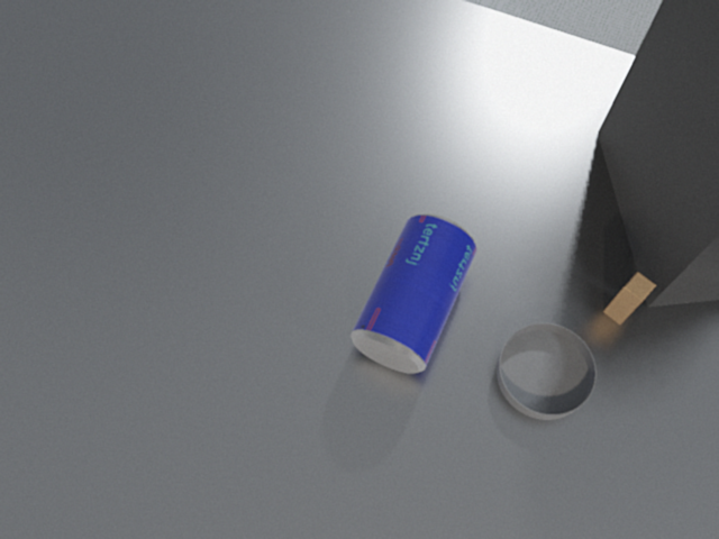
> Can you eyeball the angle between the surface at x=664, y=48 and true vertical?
0 deg
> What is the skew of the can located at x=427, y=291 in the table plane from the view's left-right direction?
65 deg
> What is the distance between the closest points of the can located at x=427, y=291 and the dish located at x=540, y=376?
5.2 cm
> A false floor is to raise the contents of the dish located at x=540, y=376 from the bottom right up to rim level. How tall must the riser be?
1.5 cm
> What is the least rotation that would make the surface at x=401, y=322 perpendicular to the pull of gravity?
7 deg
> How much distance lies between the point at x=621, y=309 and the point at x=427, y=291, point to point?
17.0 cm
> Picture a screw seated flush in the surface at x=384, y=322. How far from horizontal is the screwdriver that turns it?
76 deg
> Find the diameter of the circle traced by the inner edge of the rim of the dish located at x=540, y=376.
7.7 cm
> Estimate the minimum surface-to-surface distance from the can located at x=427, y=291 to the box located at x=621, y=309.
12.0 cm
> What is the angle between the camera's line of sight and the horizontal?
66 deg
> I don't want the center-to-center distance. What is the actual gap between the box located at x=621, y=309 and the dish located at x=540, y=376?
4.1 cm
